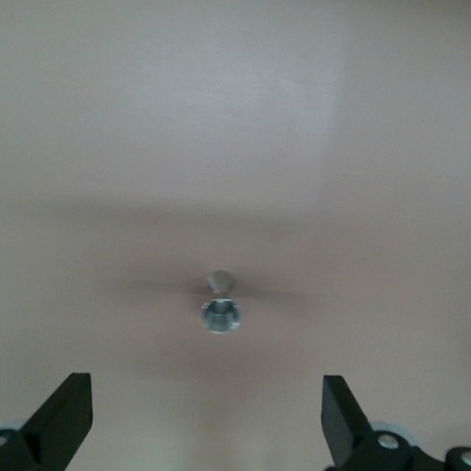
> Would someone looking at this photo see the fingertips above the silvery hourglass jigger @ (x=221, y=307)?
no
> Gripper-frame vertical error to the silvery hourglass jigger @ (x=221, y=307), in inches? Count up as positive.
-2.5
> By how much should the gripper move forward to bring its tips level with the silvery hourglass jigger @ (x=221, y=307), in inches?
13.2
